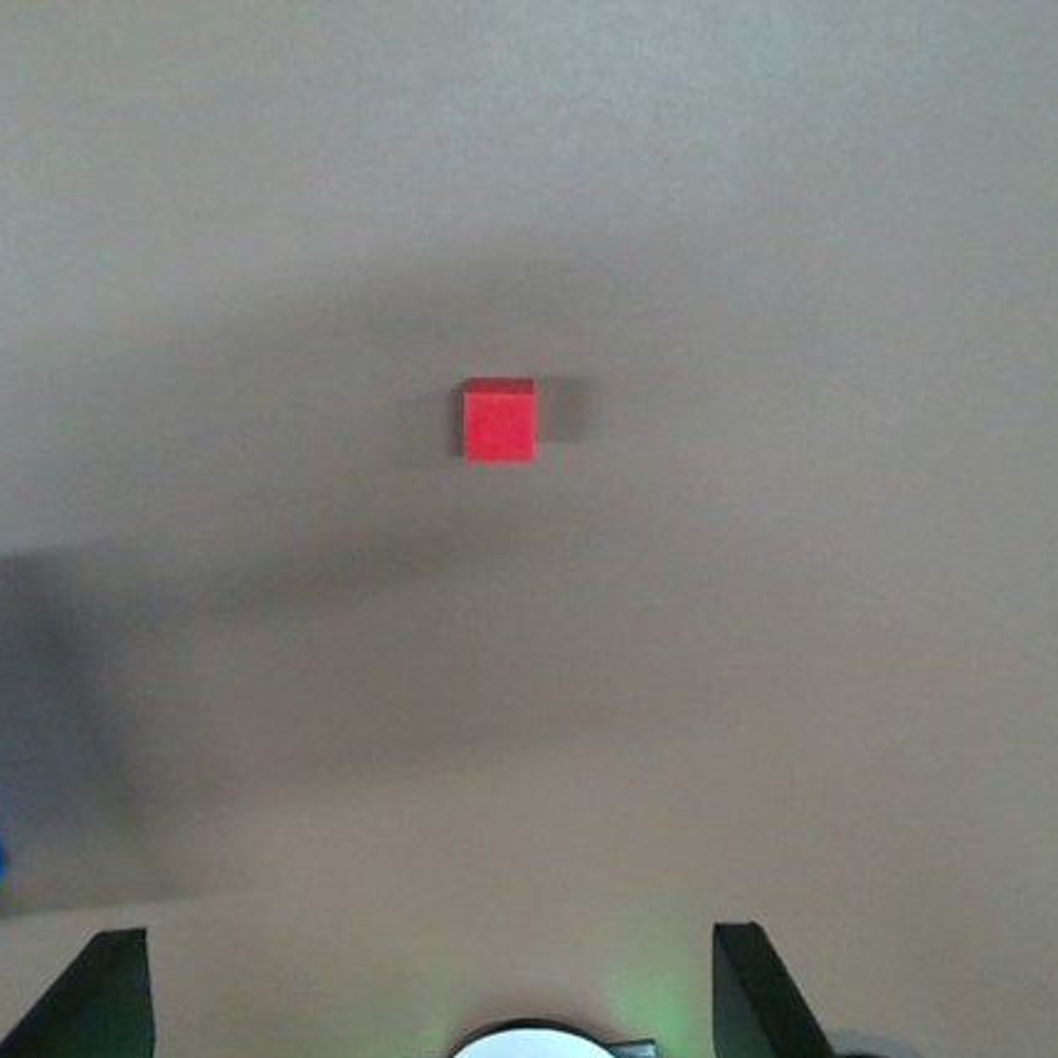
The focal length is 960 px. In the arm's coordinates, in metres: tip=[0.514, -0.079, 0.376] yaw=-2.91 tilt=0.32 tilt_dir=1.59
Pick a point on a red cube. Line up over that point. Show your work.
Red cube: at (496, 420)
Spot straight below the gripper: (514, 430)
Offset right in the image ≈ -0.009 m
Offset up in the image ≈ 0.005 m
Image right, in the arm's axes = (cos(yaw), sin(yaw)) = (cos(-2.91), sin(-2.91)) = (-0.973, -0.230)
Image up, in the arm's axes = (-sin(yaw), cos(yaw)) = (0.230, -0.973)
Move = offset right × image right + offset up × image up = -0.009 × (-0.973, -0.230) + 0.005 × (0.230, -0.973) = (0.010, -0.003) m
New position = tip + move = (0.514, -0.079) + (0.010, -0.003) = (0.524, -0.082) m
Length of the move = √(0.010² + (-0.003)²) = 0.010 m
Lined up to begin with (within 0.02 m)? 0.010 < 0.02, so yes
